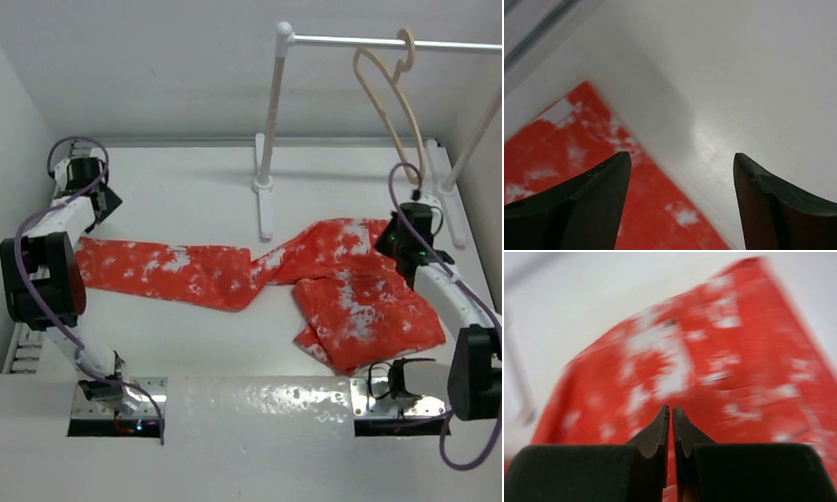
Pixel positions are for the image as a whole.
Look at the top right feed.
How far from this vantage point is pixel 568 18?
218mm

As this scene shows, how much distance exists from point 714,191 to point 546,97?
164 mm

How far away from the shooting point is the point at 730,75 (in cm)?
22.4

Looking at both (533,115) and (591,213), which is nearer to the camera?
(591,213)

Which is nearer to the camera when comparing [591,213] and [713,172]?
[591,213]

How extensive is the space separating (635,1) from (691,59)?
64mm

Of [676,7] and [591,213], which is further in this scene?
[676,7]

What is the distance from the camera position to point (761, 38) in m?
0.223

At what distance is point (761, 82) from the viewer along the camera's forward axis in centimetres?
22.7

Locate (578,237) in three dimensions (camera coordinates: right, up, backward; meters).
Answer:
(-0.030, -0.037, -0.086)

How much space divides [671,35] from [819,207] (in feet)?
0.601

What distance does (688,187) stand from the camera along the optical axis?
0.234 meters

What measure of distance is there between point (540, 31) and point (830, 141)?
274 millimetres

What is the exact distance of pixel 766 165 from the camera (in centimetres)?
23.6

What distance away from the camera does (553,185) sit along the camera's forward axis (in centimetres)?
21.9

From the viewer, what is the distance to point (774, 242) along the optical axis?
7.8 cm

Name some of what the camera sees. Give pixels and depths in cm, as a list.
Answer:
- metal track [522, 26]: 21.9 cm

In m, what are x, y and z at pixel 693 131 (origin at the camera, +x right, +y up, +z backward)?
(0.019, -0.005, -0.228)
